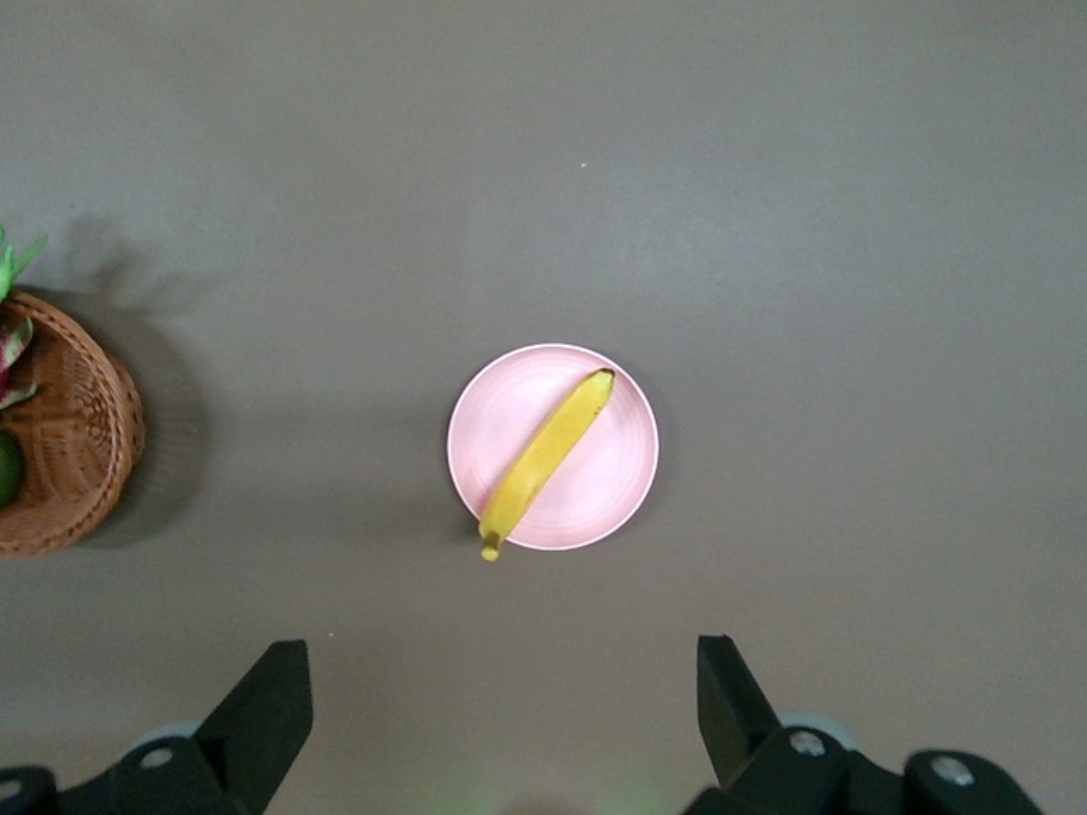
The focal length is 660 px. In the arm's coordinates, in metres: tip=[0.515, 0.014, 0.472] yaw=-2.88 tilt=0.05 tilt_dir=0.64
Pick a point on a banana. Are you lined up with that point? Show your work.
Banana: at (564, 428)
Going straight down, the gripper lands at: (552, 407)
Offset right in the picture ≈ 0.011 m
Offset up in the picture ≈ -0.015 m
Picture right, in the arm's axes = (cos(yaw), sin(yaw)) = (cos(-2.88), sin(-2.88)) = (-0.966, -0.259)
Picture up, in the arm's axes = (-sin(yaw), cos(yaw)) = (0.259, -0.966)
Move = offset right × picture right + offset up × picture up = 0.011 × (-0.966, -0.259) + (-0.015) × (0.259, -0.966) = (-0.015, 0.012) m
Goal = tip + move = (0.515, 0.014) + (-0.015, 0.012) = (0.500, 0.026) m
Distance to move = √((-0.015)² + 0.012²) = 0.019 m
Lined up (within 0.02 m)? 0.019 < 0.02, so yes
